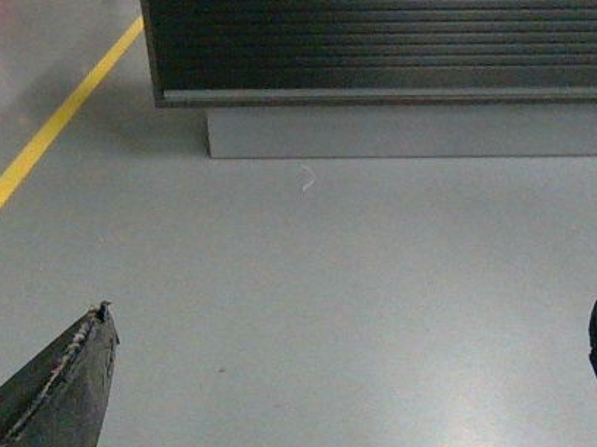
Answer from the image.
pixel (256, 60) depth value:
119 cm
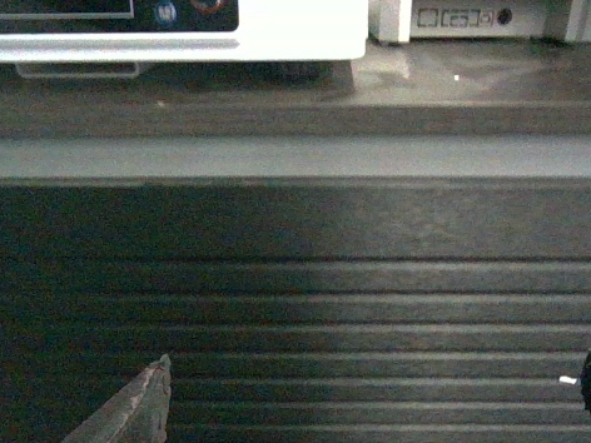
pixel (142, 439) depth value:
8 cm
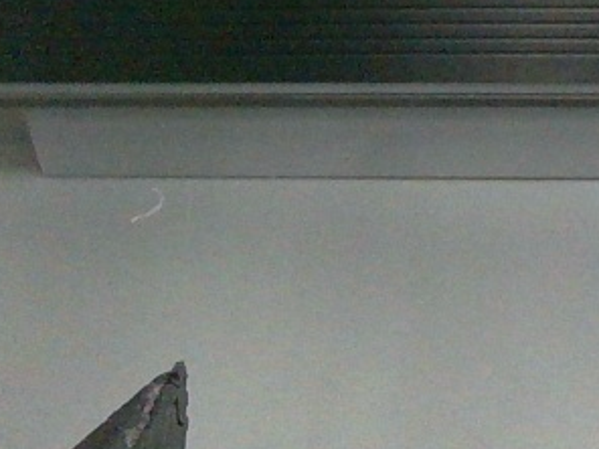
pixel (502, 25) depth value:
112 cm
